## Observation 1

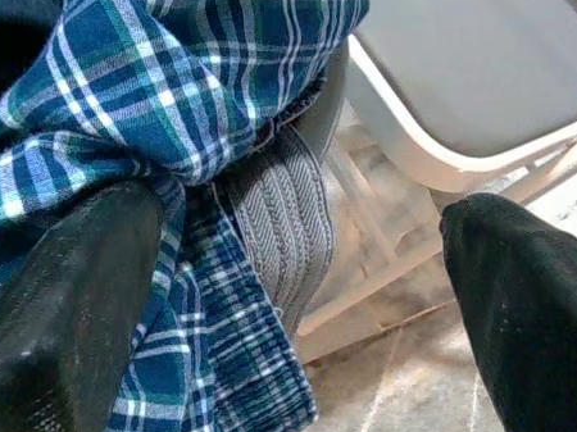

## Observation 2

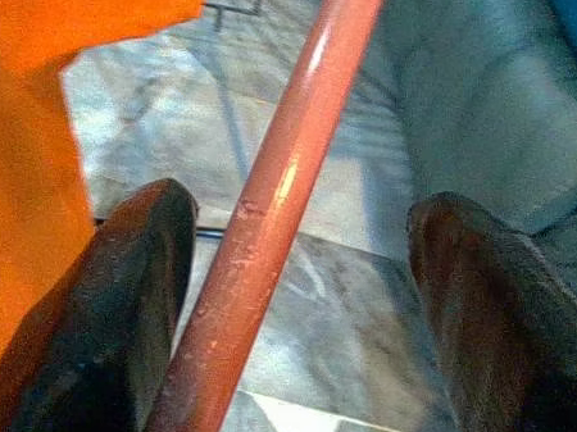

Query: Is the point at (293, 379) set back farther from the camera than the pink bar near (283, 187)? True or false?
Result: true
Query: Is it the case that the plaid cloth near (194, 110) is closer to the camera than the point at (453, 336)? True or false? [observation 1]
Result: true
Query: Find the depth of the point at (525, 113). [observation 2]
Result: 26.1 in
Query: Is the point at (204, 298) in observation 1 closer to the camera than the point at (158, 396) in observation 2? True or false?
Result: false
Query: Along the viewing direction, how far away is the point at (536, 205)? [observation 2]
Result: 24.6 in
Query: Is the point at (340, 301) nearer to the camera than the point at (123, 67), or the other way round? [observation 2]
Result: the point at (340, 301)
